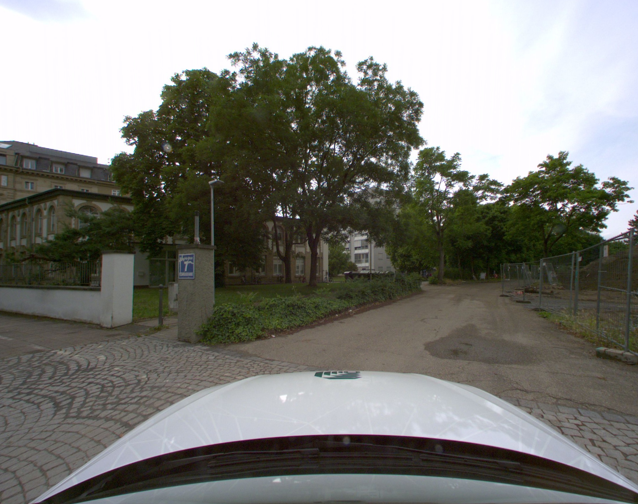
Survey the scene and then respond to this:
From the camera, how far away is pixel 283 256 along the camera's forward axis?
3324 centimetres

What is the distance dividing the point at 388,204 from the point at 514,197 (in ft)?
58.6

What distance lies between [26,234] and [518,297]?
39.2 m

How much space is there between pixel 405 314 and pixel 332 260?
142ft

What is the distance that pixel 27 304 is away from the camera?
9.86m

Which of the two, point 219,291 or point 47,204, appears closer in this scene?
point 219,291

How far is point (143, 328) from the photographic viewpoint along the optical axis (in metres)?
7.04

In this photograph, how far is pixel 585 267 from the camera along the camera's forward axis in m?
6.18

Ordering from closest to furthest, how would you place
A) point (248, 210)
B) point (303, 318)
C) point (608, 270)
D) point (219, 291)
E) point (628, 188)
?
point (608, 270) < point (303, 318) < point (248, 210) < point (219, 291) < point (628, 188)

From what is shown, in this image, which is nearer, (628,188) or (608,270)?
(608,270)

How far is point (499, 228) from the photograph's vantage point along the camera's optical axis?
34.1 m

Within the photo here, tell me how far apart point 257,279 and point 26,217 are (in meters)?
20.8

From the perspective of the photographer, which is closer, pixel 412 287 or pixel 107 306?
pixel 107 306

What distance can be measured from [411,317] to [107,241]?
19.3 meters

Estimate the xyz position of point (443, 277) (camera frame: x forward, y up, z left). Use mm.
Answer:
(30474, -2824, -14008)

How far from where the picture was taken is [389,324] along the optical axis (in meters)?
7.22

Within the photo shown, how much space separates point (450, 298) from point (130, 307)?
1471cm

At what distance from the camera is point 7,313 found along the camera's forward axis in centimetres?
1068

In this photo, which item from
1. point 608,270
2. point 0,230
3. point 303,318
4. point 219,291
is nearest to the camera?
point 608,270

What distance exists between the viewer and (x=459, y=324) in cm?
733

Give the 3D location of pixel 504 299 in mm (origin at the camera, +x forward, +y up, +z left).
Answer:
(14710, -2582, -10222)

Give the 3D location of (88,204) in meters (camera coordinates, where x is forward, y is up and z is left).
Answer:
(24.07, 3.72, 18.74)

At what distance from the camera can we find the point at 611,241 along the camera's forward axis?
4.80 m
